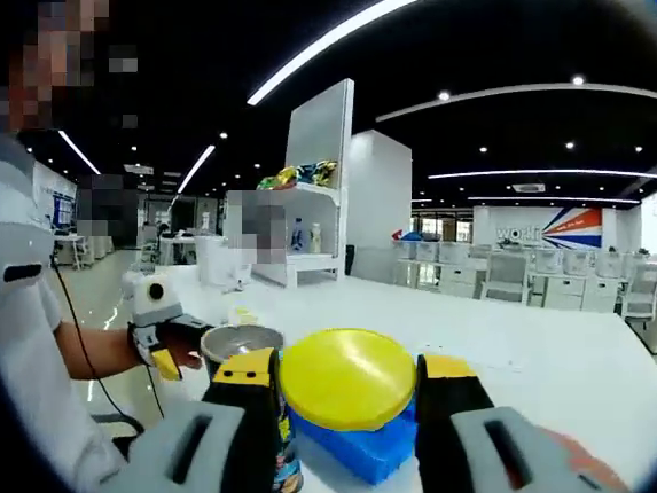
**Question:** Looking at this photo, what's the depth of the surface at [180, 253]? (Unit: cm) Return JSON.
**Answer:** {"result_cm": 493}

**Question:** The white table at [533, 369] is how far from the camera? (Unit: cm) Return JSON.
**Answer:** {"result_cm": 34}

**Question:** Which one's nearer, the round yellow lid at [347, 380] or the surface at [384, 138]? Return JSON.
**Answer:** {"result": "round yellow lid at [347, 380]"}

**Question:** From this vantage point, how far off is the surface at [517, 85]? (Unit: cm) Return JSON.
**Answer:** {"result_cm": 152}

